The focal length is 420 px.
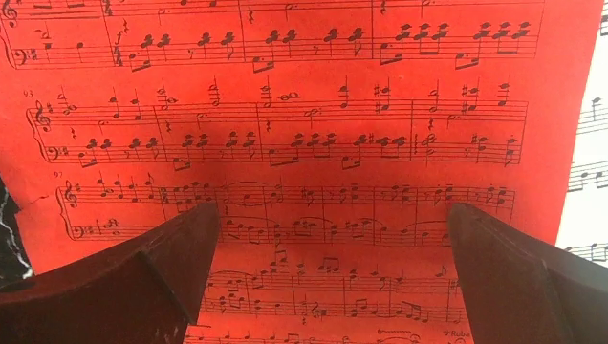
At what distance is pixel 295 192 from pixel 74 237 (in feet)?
0.33

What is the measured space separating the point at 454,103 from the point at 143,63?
0.349 feet

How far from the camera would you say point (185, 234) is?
0.398ft

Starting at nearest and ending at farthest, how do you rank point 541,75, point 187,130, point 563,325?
point 563,325 < point 541,75 < point 187,130

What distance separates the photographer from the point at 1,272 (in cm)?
19.9

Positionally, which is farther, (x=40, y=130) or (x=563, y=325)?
(x=40, y=130)

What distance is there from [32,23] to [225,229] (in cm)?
9.8

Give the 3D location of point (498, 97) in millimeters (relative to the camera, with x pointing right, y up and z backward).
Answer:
(64, 24, -130)

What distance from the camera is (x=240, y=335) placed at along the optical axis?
0.19 metres

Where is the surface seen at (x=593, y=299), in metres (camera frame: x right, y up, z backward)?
(0.047, -0.021, -0.063)

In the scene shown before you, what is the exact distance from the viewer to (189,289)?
12.5 centimetres

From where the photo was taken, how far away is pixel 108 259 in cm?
9.6

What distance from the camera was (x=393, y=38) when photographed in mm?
128

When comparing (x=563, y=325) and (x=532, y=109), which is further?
(x=532, y=109)

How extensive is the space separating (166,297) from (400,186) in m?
0.08

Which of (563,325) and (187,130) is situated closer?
(563,325)

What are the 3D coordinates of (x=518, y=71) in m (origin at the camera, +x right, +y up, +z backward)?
(0.069, 0.032, -0.126)

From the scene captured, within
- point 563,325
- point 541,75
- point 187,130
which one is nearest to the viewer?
point 563,325

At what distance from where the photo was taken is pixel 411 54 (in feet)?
0.42

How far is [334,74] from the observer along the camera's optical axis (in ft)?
0.45

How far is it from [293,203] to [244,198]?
0.02 meters

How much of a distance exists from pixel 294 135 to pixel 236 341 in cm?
10.3

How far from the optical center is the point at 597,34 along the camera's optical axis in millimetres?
118
